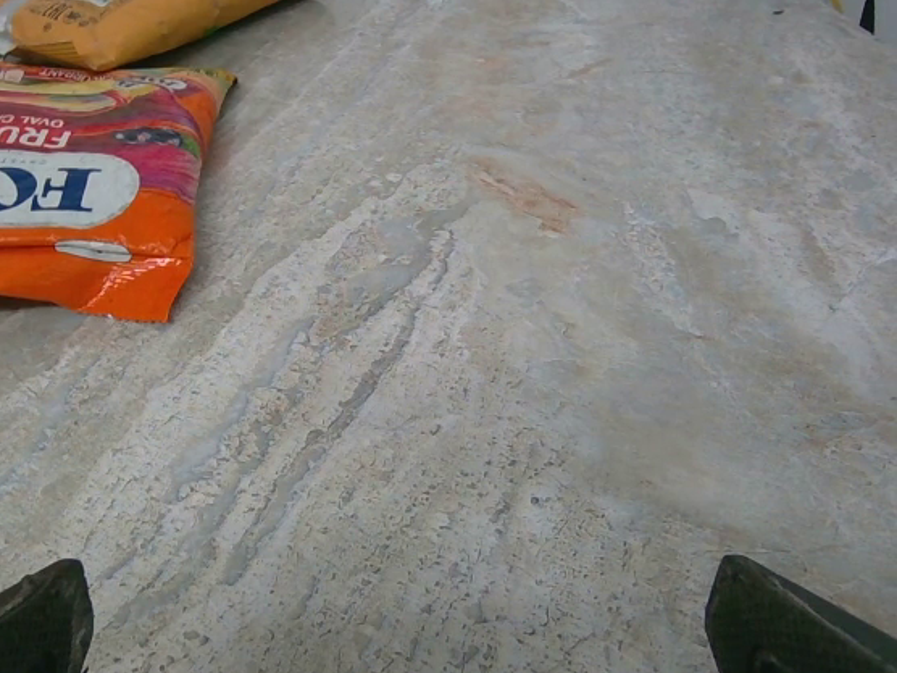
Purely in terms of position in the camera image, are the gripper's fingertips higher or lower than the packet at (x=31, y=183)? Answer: lower
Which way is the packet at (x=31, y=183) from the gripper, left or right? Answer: left
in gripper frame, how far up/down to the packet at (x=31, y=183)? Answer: up by 3.7 cm
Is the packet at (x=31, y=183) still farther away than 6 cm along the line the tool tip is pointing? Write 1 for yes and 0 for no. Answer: 1
